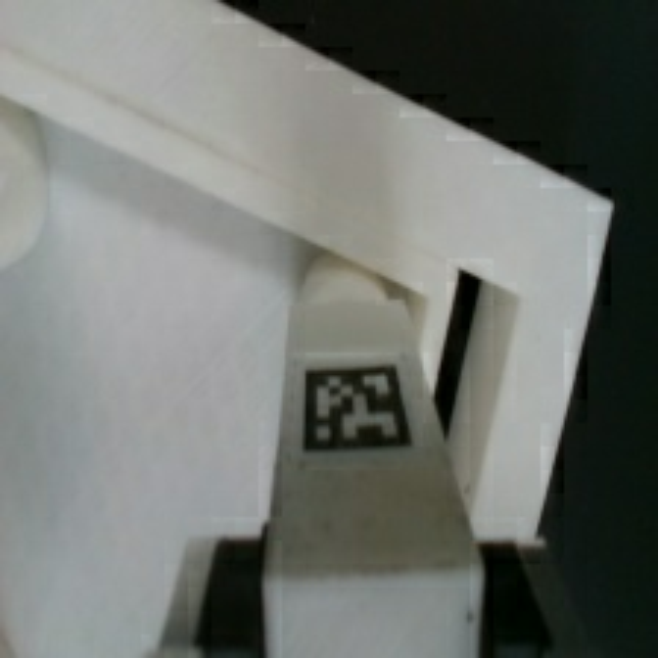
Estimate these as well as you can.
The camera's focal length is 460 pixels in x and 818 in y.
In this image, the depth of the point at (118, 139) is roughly 12 cm.
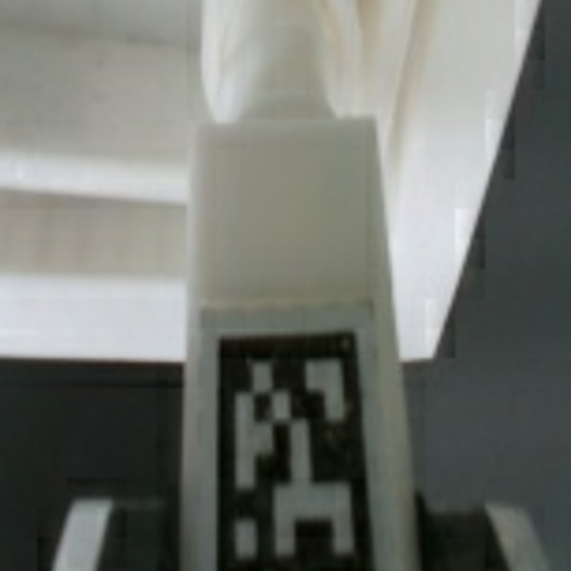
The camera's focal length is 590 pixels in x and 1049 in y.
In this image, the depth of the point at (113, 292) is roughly 15 cm.
